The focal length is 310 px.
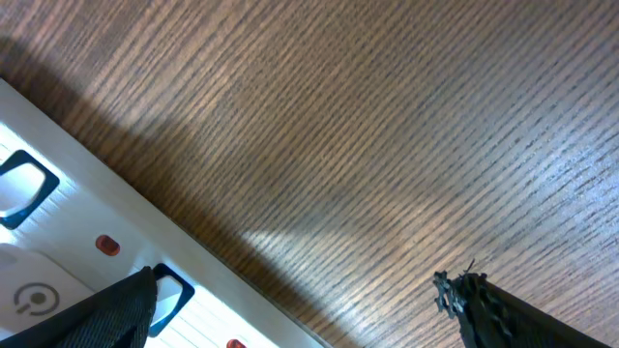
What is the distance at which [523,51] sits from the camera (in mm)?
95

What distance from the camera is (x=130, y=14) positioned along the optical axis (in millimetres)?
100

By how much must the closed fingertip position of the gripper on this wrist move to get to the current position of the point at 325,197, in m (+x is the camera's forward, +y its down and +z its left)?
(0.017, -0.026, -0.007)

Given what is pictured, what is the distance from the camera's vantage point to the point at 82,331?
65 millimetres

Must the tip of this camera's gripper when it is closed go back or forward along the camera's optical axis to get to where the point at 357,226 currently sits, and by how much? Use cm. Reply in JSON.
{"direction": "forward", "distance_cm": 1.9}

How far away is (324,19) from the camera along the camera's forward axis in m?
0.097

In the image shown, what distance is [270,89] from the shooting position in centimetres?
10.4

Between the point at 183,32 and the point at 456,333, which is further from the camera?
the point at 456,333

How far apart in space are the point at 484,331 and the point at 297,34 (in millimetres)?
100

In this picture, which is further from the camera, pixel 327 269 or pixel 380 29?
pixel 327 269

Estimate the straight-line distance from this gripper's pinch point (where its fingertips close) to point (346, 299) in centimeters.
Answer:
3.5

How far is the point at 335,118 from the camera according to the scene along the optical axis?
0.105 meters

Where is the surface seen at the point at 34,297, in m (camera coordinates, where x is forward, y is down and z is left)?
(0.077, 0.031, 0.067)

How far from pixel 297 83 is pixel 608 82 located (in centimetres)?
9.7

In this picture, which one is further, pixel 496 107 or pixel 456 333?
pixel 456 333

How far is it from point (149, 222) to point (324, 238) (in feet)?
0.200

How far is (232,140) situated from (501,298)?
90 millimetres

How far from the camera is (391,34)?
97 millimetres

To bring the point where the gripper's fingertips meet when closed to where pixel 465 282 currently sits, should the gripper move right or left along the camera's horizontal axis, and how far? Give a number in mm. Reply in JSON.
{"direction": "right", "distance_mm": 46}

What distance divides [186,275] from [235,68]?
2.74 inches

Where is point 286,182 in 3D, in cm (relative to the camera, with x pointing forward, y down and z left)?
(11.1, 0.3, 0.7)

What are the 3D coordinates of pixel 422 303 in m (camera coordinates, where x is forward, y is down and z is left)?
(0.120, 0.050, -0.045)

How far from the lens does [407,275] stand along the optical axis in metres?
0.118

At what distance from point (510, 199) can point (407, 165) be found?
1.49 inches

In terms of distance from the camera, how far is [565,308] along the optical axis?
11.7 cm
